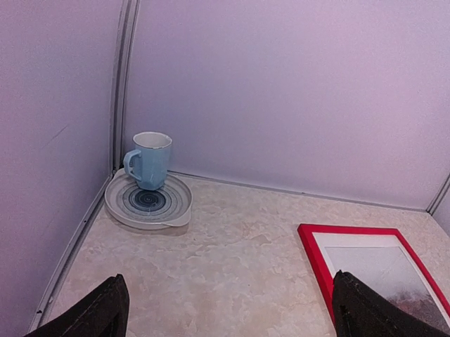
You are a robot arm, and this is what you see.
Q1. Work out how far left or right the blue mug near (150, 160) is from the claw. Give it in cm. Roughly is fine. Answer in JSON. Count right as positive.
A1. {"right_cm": -15}

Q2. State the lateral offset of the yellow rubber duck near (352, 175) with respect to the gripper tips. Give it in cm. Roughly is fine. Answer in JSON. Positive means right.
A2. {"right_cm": null}

